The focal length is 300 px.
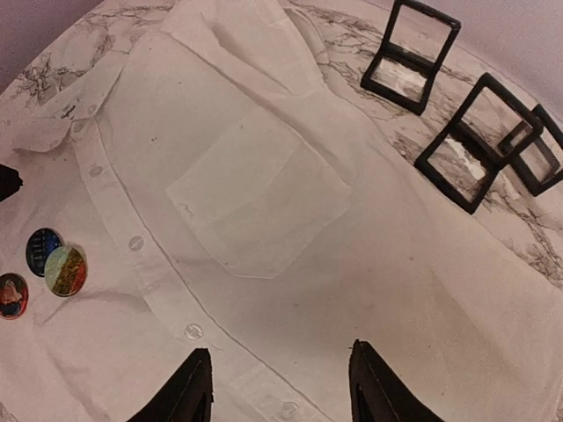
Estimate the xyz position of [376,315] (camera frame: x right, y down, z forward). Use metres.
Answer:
(0.074, 0.077, 0.202)

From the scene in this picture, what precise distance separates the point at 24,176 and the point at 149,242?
0.188 metres

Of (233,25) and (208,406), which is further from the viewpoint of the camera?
(233,25)

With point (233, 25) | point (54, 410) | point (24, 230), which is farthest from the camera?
point (233, 25)

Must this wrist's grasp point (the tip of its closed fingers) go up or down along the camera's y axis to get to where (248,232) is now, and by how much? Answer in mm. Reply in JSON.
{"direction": "up", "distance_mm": 34}

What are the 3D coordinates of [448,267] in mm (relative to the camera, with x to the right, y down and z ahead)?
(140, 48, 215)

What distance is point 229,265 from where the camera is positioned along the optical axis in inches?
8.42

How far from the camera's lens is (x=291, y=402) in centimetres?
18.0

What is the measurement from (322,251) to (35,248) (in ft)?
0.829

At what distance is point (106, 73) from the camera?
299mm

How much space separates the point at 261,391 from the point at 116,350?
0.113 m

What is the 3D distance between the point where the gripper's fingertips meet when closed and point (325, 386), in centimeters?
12.0

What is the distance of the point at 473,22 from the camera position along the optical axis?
29.0cm

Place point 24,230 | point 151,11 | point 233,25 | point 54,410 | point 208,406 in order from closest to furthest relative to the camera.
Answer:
point 208,406 < point 54,410 < point 24,230 < point 233,25 < point 151,11

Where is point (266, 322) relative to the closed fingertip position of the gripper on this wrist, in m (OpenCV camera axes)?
(-0.006, 0.027, 0.106)

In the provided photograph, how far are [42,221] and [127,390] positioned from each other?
0.174m

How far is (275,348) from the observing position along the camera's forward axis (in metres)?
0.194

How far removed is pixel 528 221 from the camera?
228 mm

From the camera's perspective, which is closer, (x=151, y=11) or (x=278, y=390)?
(x=278, y=390)

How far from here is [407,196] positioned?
0.238 m

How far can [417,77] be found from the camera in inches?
11.18

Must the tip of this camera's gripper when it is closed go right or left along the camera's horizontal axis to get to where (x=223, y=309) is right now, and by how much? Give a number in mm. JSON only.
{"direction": "left", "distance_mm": 37}

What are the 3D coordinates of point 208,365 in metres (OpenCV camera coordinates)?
(-0.023, 0.054, 0.094)

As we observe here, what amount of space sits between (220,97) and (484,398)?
1.133 ft

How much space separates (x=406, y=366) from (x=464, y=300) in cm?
7.2

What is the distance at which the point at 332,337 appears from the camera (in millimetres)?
196

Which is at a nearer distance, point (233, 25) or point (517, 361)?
point (517, 361)
